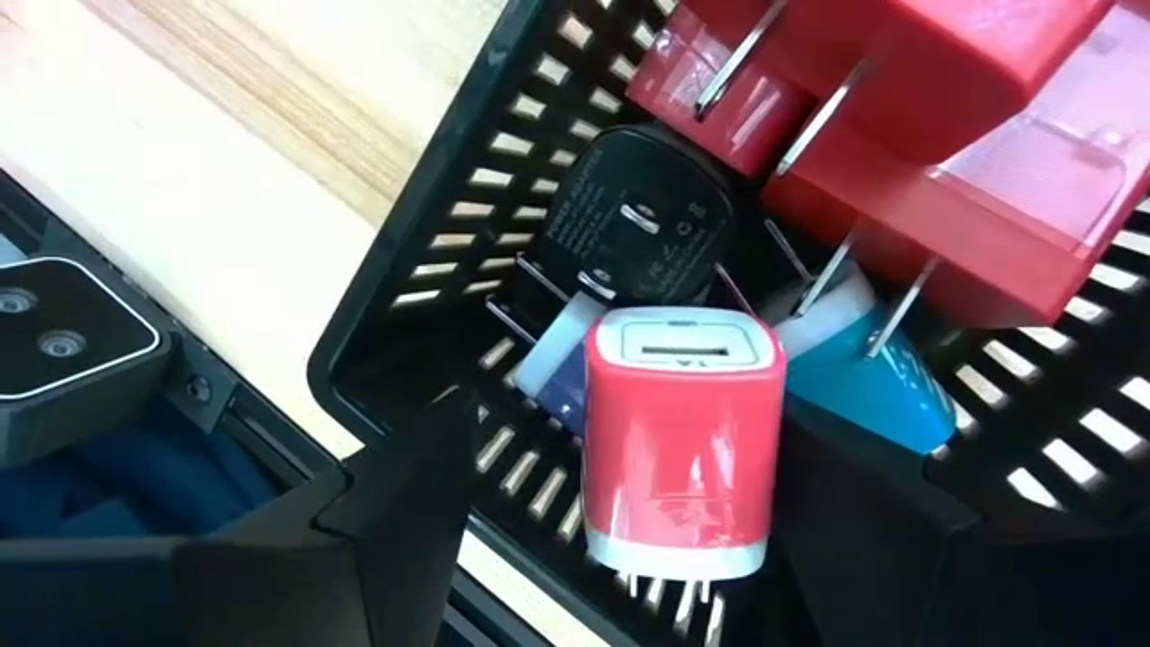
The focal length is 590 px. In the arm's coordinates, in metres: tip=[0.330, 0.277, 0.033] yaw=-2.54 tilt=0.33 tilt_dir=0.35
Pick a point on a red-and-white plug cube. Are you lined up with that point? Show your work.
Red-and-white plug cube: at (685, 437)
Spot straight below the gripper: (631, 422)
Error right in the picture: about 0.012 m
Error up in the picture: about 0.011 m, ignoring height (the point only appears below the landing spot because of the viewpoint)
Picture right, in the arm's axes = (cos(yaw), sin(yaw)) = (cos(-2.54), sin(-2.54)) = (-0.824, -0.566)
Picture up, in the arm's axes = (-sin(yaw), cos(yaw)) = (0.566, -0.824)
Move = error right * picture right + error up * picture up = 0.012 * (-0.824, -0.566) + 0.011 * (0.566, -0.824) = (-0.004, -0.016) m
Target = tip + move = (0.330, 0.277) + (-0.004, -0.016) = (0.326, 0.261) m
Length of the move = sqrt((-0.004)^2 + (-0.016)^2) = 0.016 m
Lined up (within 0.02 m)? 0.016 < 0.02, so yes
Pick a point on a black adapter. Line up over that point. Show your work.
Black adapter: at (640, 227)
Spot straight below the gripper: (631, 422)
Error right in the picture: about -0.001 m
Error up in the picture: about 0.036 m
Picture right, in the arm's axes = (cos(yaw), sin(yaw)) = (cos(-2.54), sin(-2.54)) = (-0.824, -0.566)
Picture up, in the arm's axes = (-sin(yaw), cos(yaw)) = (0.566, -0.824)
Move = error right * picture right + error up * picture up = -0.001 * (-0.824, -0.566) + 0.036 * (0.566, -0.824) = (0.021, -0.029) m
Target = tip + move = (0.330, 0.277) + (0.021, -0.029) = (0.351, 0.248) m
Length of the move = sqrt(0.021^2 + (-0.029)^2) = 0.036 m
Already lined up (within 0.02 m)? 0.036 >= 0.02, so no
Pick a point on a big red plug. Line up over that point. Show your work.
Big red plug: at (899, 124)
Spot straight below the gripper: (631, 422)
Error right in the picture: about 0.037 m
Error up in the picture: about 0.052 m
Picture right, in the arm's axes = (cos(yaw), sin(yaw)) = (cos(-2.54), sin(-2.54)) = (-0.824, -0.566)
Picture up, in the arm's axes = (-sin(yaw), cos(yaw)) = (0.566, -0.824)
Move = error right * picture right + error up * picture up = 0.037 * (-0.824, -0.566) + 0.052 * (0.566, -0.824) = (-0.001, -0.064) m
Target = tip + move = (0.330, 0.277) + (-0.001, -0.064) = (0.329, 0.213) m
Length of the move = sqrt((-0.001)^2 + (-0.064)^2) = 0.064 m
Already lined up (within 0.02 m)? 0.064 >= 0.02, so no
